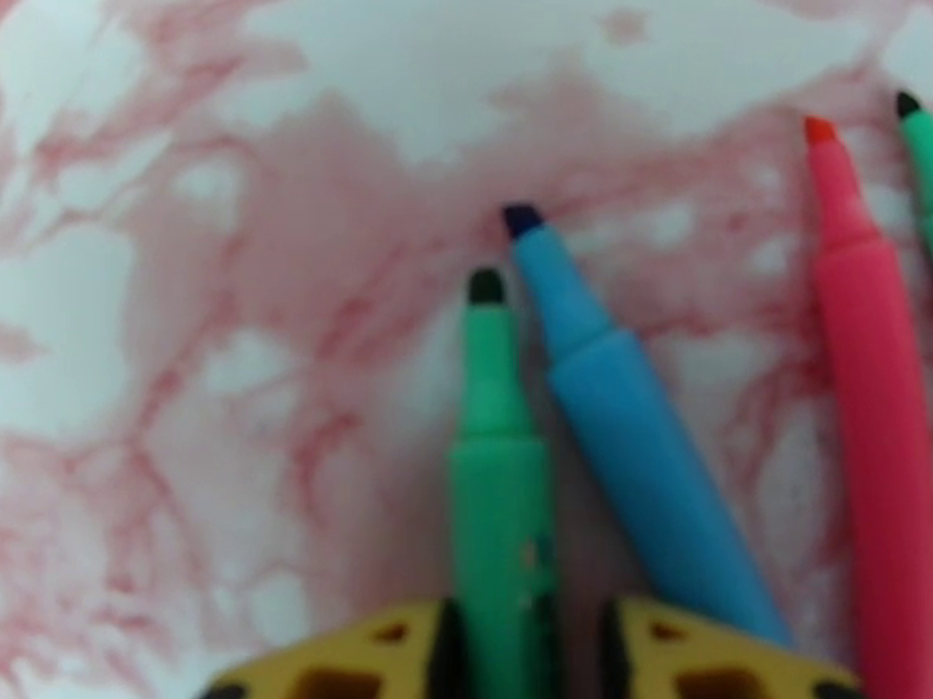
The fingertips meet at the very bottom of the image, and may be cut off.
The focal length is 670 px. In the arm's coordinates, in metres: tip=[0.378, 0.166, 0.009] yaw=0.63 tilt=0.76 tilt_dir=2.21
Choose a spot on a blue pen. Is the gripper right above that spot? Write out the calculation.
Blue pen: pixel (642, 457)
Where the gripper would land: (549, 635)
Gap right in the picture ≈ 0.013 m
Gap up in the picture ≈ 0.026 m
Picture right, in the arm's axes = (cos(yaw), sin(yaw)) = (cos(0.63), sin(0.63)) = (0.808, 0.589)
Picture up, in the arm's axes = (-sin(yaw), cos(yaw)) = (-0.589, 0.808)
Move = gap right × picture right + gap up × picture up = 0.013 × (0.808, 0.589) + 0.026 × (-0.589, 0.808) = (-0.005, 0.029) m
Goal = tip + move = (0.378, 0.166) + (-0.005, 0.029) = (0.373, 0.195) m
Length of the move = √((-0.005)² + 0.029²) = 0.029 m
Lined up (within 0.02 m)? 0.029 ≥ 0.02, so no
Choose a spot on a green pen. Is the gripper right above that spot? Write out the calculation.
Green pen: pixel (500, 476)
Where the gripper would land: (549, 635)
Gap right in the picture ≈ -0.006 m
Gap up in the picture ≈ 0.024 m
Picture right, in the arm's axes = (cos(yaw), sin(yaw)) = (cos(0.63), sin(0.63)) = (0.808, 0.589)
Picture up, in the arm's axes = (-sin(yaw), cos(yaw)) = (-0.589, 0.808)
Move = gap right × picture right + gap up × picture up = -0.006 × (0.808, 0.589) + 0.024 × (-0.589, 0.808) = (-0.019, 0.016) m
Goal = tip + move = (0.378, 0.166) + (-0.019, 0.016) = (0.359, 0.182) m
Length of the move = √((-0.019)² + 0.016²) = 0.025 m
Lined up (within 0.02 m)? 0.025 ≥ 0.02, so no
